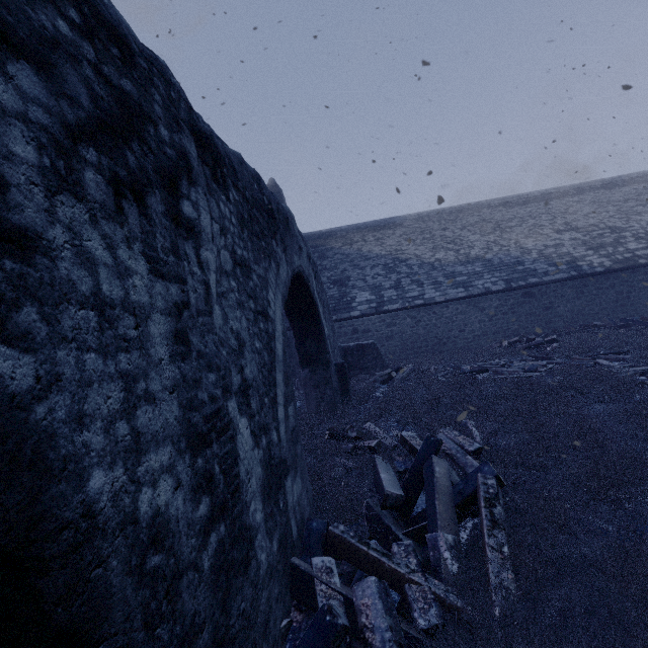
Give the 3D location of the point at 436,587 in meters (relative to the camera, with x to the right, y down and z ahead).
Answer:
(0.87, 2.03, 2.49)

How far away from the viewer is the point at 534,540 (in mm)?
2910

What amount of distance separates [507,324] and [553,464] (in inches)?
509

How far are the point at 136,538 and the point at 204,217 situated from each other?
1789mm

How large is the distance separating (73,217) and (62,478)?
32.4 inches

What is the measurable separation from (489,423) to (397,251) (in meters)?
14.3

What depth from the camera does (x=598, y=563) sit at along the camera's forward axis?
248 cm

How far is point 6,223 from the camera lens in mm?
854

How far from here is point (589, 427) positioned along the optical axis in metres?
4.79

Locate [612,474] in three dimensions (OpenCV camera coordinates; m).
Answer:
(3.25, 1.70, 3.66)

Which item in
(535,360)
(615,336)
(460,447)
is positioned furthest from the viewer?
(615,336)

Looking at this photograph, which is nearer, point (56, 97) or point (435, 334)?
point (56, 97)

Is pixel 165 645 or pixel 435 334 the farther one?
pixel 435 334

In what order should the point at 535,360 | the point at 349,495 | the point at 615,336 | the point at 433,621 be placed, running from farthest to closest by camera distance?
the point at 615,336 → the point at 535,360 → the point at 349,495 → the point at 433,621

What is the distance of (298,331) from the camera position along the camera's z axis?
824 centimetres

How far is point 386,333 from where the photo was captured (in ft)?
50.7

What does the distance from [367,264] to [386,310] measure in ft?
13.1

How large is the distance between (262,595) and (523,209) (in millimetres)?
24435

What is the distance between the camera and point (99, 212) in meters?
1.22

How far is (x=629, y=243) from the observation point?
1622cm

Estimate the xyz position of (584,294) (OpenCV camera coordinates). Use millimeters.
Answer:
(12278, -1407, 15258)

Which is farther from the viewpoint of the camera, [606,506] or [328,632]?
[606,506]

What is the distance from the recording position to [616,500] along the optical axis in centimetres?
329
